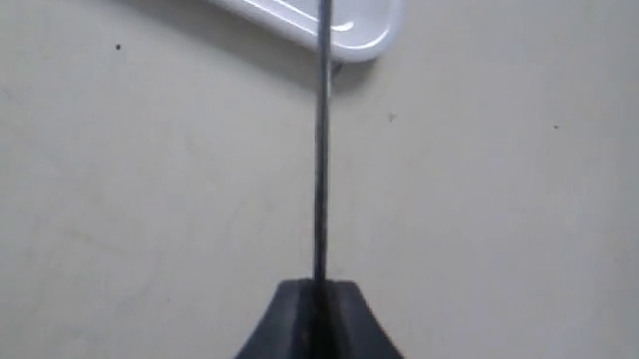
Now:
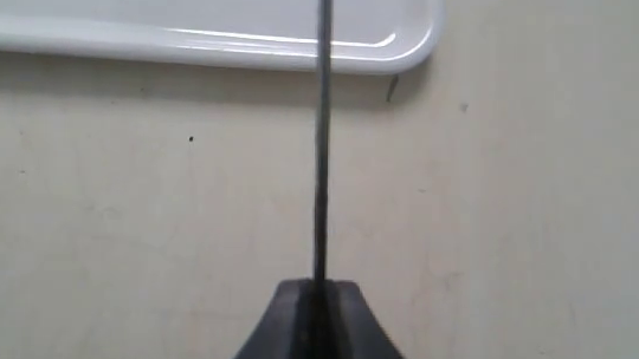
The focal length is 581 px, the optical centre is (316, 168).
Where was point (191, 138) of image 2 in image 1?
[117, 46]
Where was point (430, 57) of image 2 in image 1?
[377, 58]
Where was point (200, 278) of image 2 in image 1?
[83, 197]
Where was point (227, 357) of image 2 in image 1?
[87, 288]
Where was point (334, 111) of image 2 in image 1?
[273, 75]
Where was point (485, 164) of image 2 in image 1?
[394, 177]
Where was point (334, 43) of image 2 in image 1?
[293, 8]
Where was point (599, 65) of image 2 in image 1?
[512, 122]
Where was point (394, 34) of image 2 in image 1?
[352, 24]
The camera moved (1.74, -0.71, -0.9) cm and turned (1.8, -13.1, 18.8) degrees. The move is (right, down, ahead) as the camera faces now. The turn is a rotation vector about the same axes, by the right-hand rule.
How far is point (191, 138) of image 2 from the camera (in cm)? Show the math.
Match in image 1: (117, 46)
Lens distortion: small
Corrected for the turn = (117, 46) rotated by (-1.8, 13.1, -18.8) degrees = (232, 116)
Disparity in x = 232 - 191 = 41 px
Pixels from centre = 232 - 316 = -84 px
Depth = (focal length × move right - pixels from centre × move ahead) / disparity = (581 × 1.74 - (-84) × (-0.9)) / 41 = (1010.94 - 75.6) / 41 = 935.34 / 41 = 22.8 cm
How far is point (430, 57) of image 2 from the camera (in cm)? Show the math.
Match in image 1: (377, 58)
Lens distortion: small
Corrected for the turn = (377, 58) rotated by (-1.8, 13.1, -18.8) degrees = (475, 36)
Disparity in x = 475 - 430 = 45 px
Pixels from centre = 475 - 316 = 159 px
Depth = (focal length × move right - pixels from centre × move ahead) / disparity = (581 × 1.74 - 159 × (-0.9)) / 45 = (1010.94 - (-143.1)) / 45 = 1154.04 / 45 = 25.6 cm
